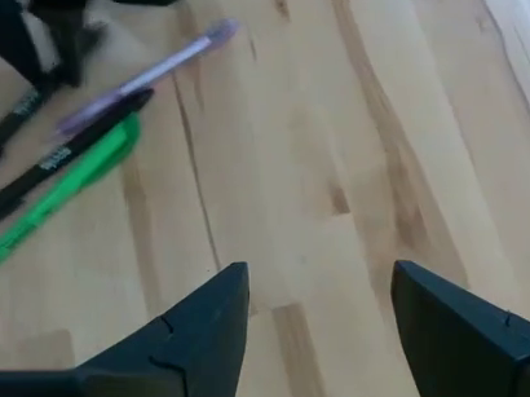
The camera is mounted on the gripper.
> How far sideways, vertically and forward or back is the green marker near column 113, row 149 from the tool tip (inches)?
left by 4.6 inches, up by 0.1 inches and forward by 6.1 inches
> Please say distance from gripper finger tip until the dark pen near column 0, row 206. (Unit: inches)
8.9 inches
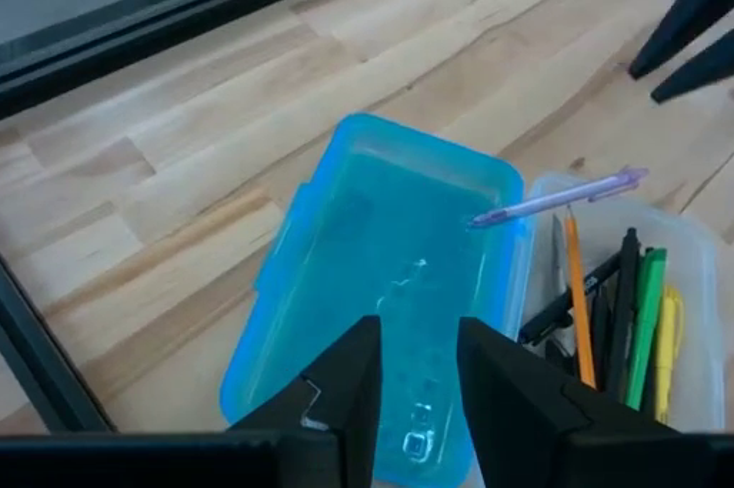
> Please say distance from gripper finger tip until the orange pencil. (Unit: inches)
8.6 inches
